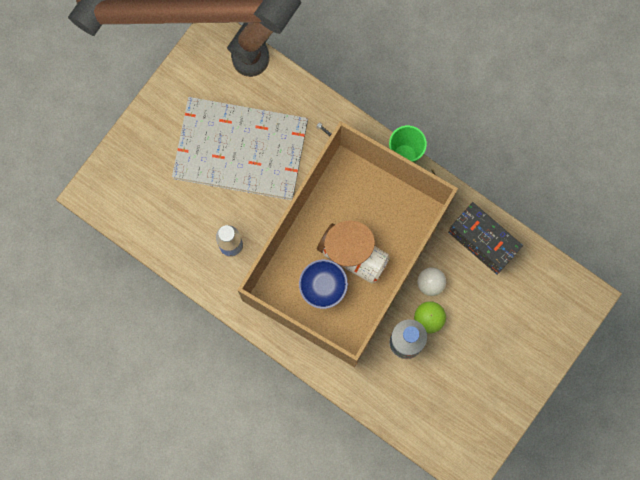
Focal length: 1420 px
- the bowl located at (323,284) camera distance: 2.78 metres.
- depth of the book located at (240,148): 2.86 metres.
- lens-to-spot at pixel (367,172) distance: 2.87 metres.
